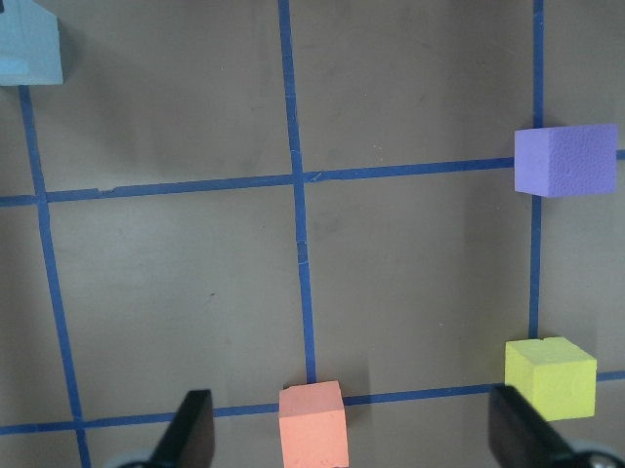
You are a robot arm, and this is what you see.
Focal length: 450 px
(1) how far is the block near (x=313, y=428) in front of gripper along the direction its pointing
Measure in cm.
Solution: 24.5
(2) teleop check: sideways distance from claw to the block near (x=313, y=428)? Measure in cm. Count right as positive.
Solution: -1.3
